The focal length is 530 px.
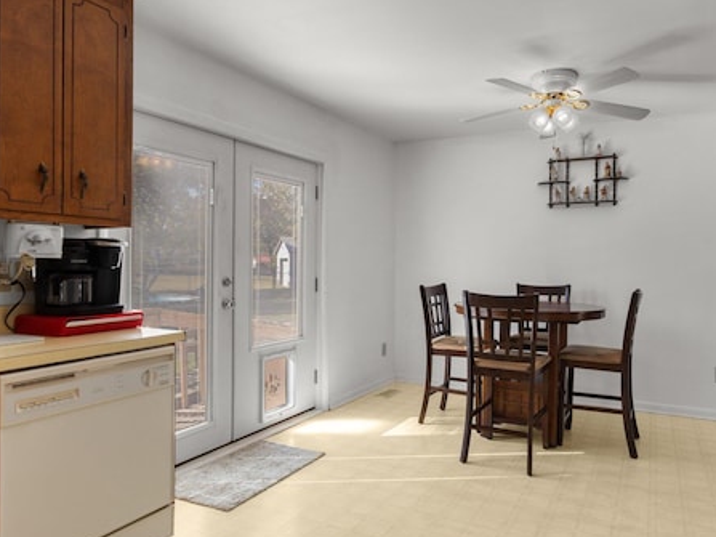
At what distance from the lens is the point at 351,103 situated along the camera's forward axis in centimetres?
408

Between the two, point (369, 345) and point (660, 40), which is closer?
point (660, 40)

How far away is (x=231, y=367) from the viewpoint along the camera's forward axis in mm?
3563

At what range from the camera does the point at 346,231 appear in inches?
183

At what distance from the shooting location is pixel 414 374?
5247 mm

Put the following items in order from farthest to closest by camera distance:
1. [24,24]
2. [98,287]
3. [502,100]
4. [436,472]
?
[502,100], [436,472], [98,287], [24,24]

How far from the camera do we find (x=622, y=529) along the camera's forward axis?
2.36 m

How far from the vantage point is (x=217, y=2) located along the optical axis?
101 inches

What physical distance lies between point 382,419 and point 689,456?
2119 mm

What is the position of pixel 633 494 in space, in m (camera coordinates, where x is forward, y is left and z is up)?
(2.69, -1.46, -1.20)

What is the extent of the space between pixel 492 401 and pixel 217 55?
2.81 meters

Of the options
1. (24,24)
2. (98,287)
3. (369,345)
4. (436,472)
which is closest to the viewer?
(24,24)

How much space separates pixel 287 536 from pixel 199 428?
1114 mm

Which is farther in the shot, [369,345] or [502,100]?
[369,345]

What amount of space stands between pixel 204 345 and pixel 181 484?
79 centimetres

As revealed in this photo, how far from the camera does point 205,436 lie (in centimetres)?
339

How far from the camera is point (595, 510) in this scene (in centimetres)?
254

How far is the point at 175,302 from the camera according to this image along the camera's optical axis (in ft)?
10.5

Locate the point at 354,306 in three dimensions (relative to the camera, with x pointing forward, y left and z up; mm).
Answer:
(4767, 14, -339)

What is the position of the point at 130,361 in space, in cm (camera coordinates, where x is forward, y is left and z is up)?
(218, 87, -36)

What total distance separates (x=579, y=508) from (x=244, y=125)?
296 cm

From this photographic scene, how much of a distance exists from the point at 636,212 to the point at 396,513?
10.2ft

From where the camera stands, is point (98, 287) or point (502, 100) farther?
point (502, 100)
